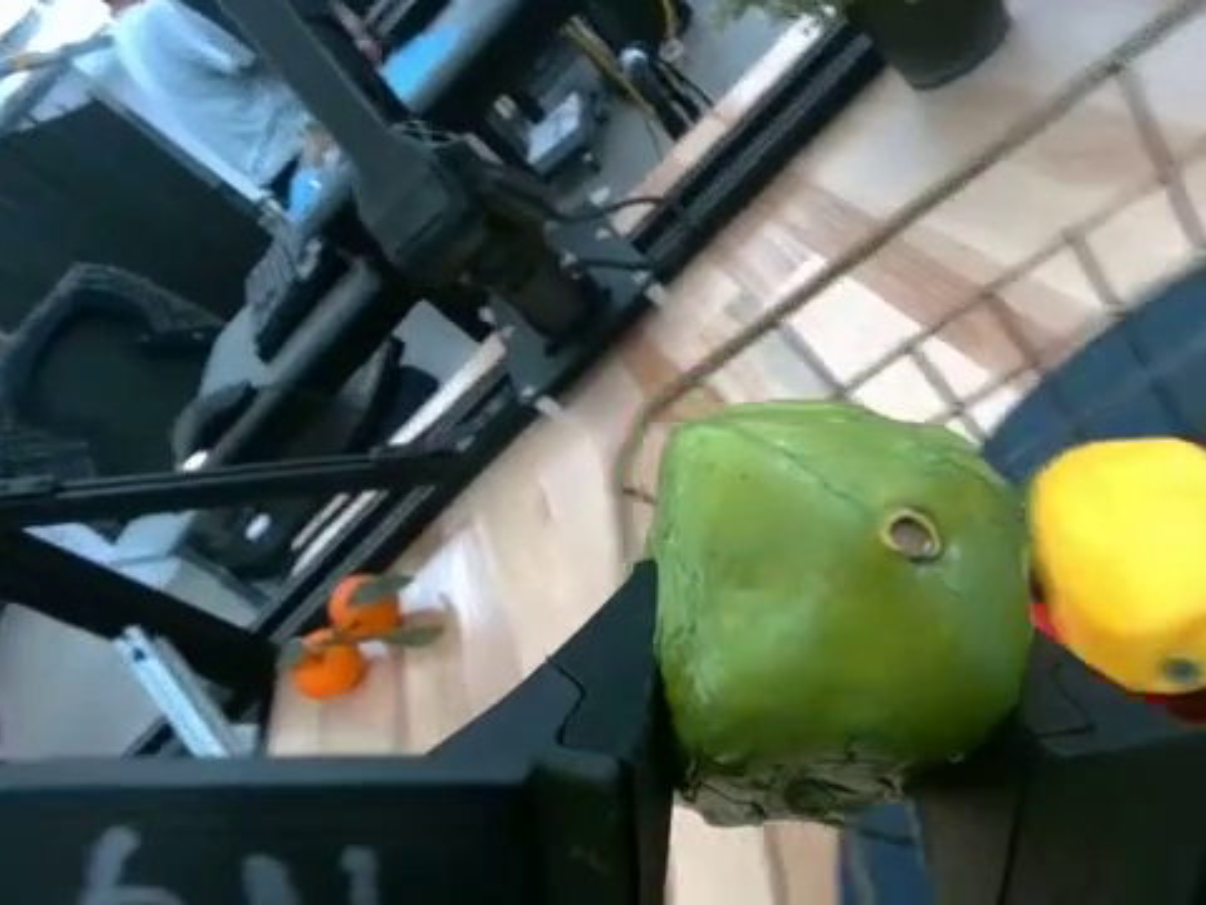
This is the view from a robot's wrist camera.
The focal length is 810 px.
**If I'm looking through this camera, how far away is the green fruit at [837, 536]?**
69 millimeters or so.

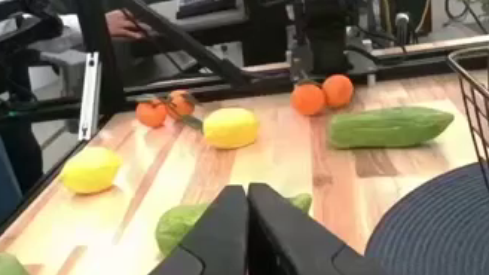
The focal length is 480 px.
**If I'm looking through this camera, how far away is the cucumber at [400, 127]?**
471 millimeters or so.

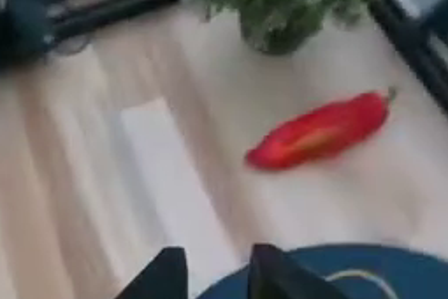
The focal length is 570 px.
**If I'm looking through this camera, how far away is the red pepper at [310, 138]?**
473 millimeters or so.

